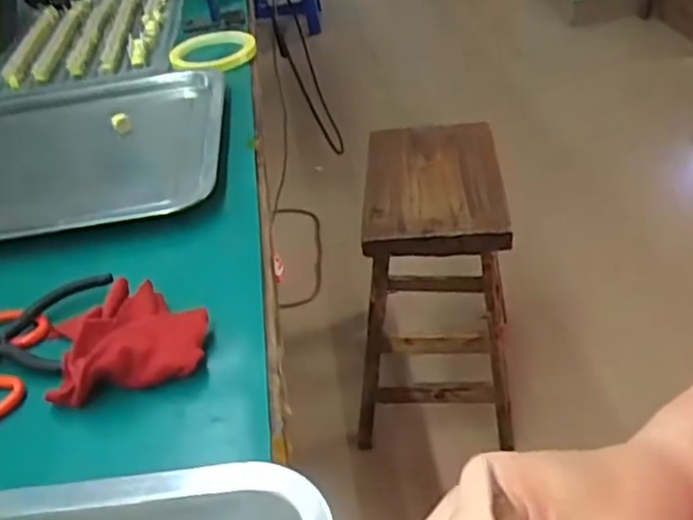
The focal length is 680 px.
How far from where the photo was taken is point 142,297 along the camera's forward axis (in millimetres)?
408

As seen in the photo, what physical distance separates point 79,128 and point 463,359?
0.706m

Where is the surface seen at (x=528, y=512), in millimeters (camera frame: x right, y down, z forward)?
(58, 81, 222)

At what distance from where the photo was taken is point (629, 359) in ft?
6.276

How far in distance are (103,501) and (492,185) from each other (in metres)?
0.822

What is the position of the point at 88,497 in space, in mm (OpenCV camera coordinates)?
(-118, 108, 306)

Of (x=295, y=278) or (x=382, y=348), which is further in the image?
(x=295, y=278)

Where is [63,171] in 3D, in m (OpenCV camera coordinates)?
(-0.254, -0.079, 0.598)

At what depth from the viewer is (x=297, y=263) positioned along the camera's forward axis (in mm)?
1587

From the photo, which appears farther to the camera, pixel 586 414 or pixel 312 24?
pixel 312 24

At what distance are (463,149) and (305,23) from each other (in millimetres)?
1791

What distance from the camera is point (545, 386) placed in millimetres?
1881

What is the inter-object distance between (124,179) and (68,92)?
188 millimetres

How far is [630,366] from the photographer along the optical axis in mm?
1914

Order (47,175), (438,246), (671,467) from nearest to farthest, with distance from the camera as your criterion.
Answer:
1. (671,467)
2. (47,175)
3. (438,246)

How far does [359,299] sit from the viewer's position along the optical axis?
1585 millimetres

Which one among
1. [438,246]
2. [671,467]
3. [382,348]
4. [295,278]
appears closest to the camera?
[671,467]

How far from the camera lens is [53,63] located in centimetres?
76.1

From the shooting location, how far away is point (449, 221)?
938 mm

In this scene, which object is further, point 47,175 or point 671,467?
point 47,175

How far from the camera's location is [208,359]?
39.8cm

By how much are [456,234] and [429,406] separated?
35.3cm

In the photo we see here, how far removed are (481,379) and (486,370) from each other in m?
0.021
